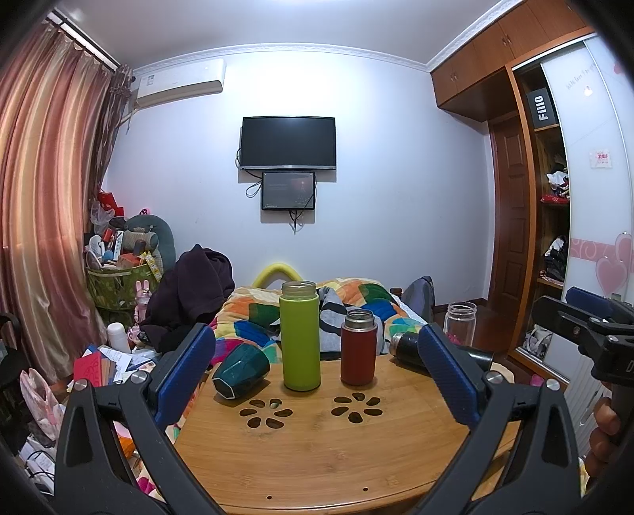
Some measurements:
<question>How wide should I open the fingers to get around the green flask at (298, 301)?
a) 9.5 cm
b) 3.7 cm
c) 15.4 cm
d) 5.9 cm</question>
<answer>d</answer>
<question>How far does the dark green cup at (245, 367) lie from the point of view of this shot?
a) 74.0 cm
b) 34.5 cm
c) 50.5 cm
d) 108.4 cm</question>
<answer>b</answer>
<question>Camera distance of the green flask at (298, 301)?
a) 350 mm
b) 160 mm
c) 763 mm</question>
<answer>a</answer>
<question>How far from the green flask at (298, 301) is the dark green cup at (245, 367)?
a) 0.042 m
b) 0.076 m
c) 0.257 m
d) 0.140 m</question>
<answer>d</answer>
